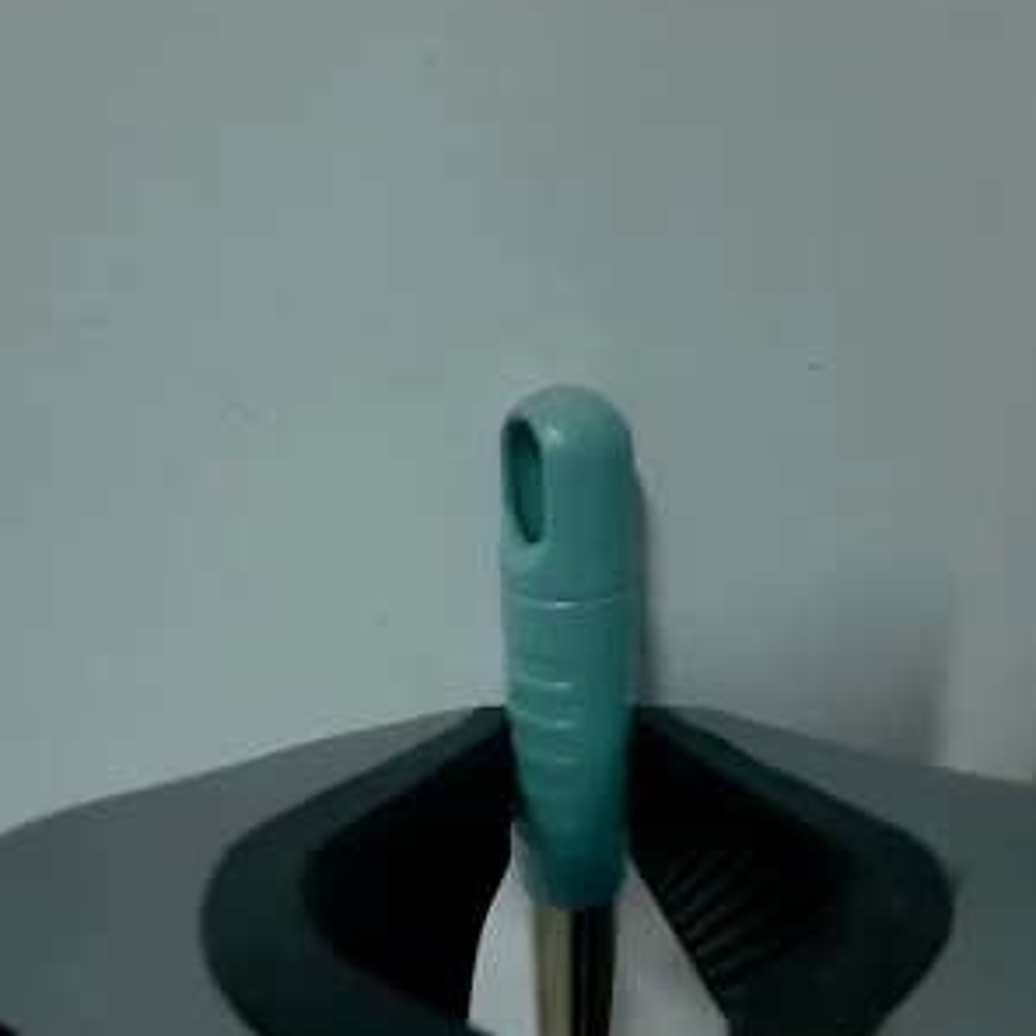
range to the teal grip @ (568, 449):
8 centimetres
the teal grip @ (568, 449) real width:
2 centimetres
